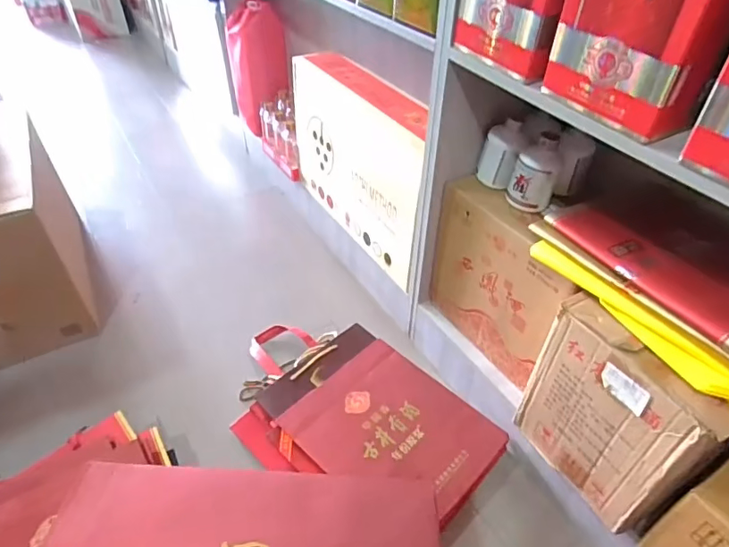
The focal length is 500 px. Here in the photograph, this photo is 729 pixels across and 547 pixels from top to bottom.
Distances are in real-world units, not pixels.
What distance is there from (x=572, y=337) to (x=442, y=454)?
0.343 meters

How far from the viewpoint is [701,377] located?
546 millimetres

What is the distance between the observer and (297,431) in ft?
2.900

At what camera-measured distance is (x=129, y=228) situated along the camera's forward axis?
1330mm

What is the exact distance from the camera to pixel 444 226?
89.2cm

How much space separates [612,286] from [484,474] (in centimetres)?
40.3

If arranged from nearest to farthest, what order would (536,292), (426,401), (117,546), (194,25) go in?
(117,546) → (536,292) → (426,401) → (194,25)

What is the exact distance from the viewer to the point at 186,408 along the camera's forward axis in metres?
0.970

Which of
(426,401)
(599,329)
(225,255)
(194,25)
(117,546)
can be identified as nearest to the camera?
(117,546)

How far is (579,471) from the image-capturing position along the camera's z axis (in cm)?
72.2

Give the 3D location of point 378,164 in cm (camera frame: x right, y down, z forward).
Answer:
(2.7, -21.2, 97.5)

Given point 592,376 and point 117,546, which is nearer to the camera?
point 117,546

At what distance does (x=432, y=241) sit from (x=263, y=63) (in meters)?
0.789

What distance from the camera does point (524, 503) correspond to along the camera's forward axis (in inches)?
34.69

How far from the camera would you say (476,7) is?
0.625 m

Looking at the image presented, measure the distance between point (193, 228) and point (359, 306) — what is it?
0.526 meters

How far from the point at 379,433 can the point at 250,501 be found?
48.8 centimetres

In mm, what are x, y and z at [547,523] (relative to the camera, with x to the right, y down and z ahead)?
(319, 435, 869)

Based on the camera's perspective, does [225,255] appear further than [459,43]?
Yes

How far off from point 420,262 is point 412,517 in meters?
0.607

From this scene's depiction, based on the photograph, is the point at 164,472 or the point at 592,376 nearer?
the point at 164,472

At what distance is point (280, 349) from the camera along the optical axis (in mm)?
1048

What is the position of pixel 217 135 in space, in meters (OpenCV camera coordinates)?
(-0.626, -0.588, 2.122)
